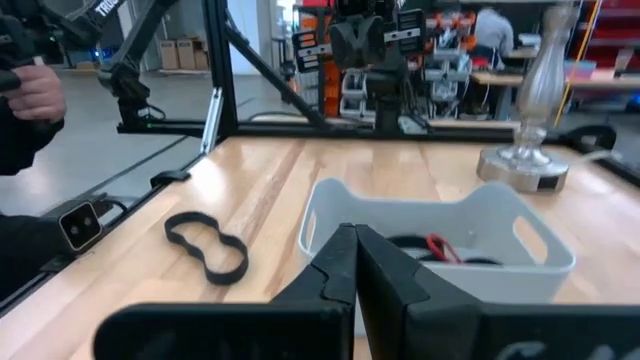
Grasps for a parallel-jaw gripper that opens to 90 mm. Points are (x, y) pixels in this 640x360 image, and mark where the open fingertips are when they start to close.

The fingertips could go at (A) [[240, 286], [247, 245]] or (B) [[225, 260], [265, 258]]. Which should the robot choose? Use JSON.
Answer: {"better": "B", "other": "slips"}

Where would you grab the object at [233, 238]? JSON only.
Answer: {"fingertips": [[223, 255], [262, 251]]}

